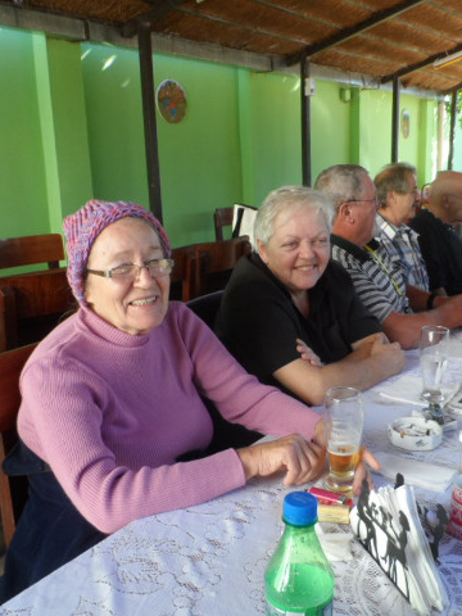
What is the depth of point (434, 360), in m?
1.185
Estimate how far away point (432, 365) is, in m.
1.185
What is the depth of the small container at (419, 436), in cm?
105.9
